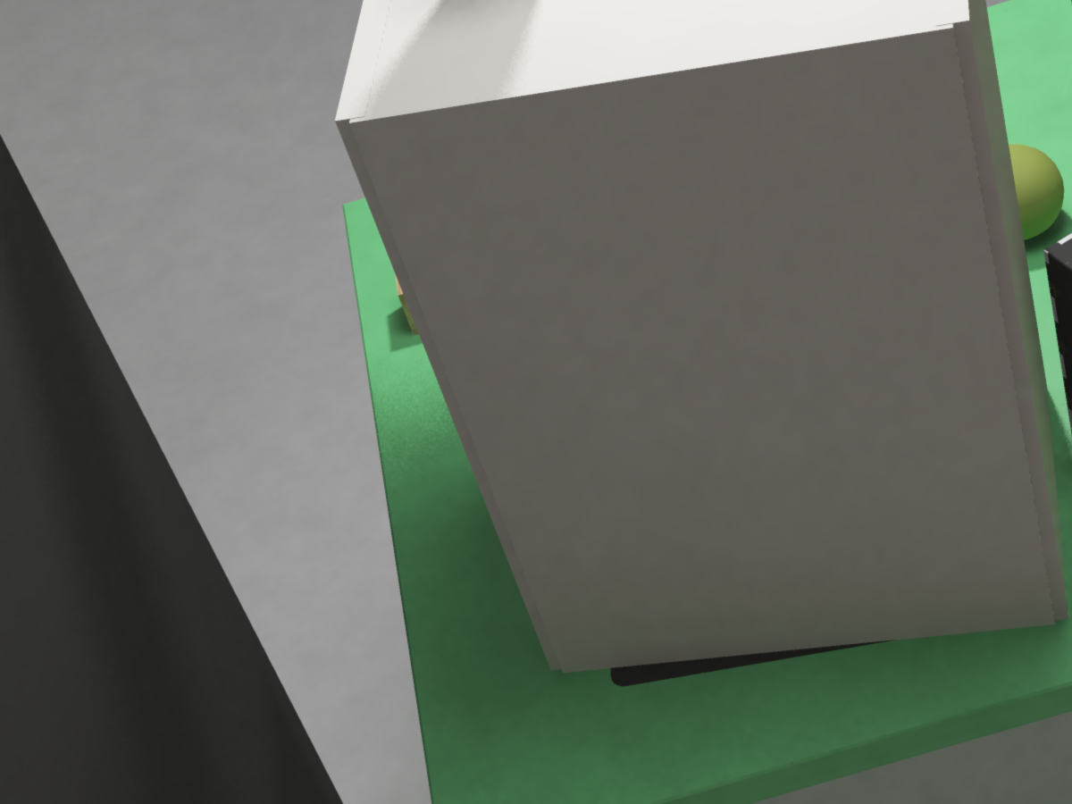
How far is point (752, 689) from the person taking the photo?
164.4 centimetres

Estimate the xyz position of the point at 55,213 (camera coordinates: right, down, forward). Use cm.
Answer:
(-76.1, -29.8, 383.8)

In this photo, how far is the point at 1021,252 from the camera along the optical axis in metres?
1.609

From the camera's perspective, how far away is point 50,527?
1867mm

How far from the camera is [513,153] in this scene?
1377 mm

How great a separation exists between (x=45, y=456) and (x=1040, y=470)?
80.6cm

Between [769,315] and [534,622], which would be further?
[534,622]

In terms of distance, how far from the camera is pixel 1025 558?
1576 millimetres

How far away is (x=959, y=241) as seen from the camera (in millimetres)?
1394

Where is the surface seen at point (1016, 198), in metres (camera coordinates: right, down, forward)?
(0.324, -0.137, 1.634)

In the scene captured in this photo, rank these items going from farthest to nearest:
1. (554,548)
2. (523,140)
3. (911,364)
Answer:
(554,548) > (911,364) > (523,140)

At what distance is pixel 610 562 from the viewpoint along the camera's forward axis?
1613 millimetres

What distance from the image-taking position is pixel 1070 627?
5.290ft

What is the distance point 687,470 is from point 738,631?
0.524ft

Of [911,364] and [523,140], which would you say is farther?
[911,364]

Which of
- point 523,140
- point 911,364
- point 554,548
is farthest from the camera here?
point 554,548

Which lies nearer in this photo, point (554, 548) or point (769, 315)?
point (769, 315)

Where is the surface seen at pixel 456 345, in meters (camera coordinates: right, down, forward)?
(-0.049, -0.035, 1.486)

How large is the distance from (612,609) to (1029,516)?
0.950ft

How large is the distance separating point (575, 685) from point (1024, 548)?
0.329m

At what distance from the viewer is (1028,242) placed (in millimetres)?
1894

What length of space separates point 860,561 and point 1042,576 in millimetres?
119

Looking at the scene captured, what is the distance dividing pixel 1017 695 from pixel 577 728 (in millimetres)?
298
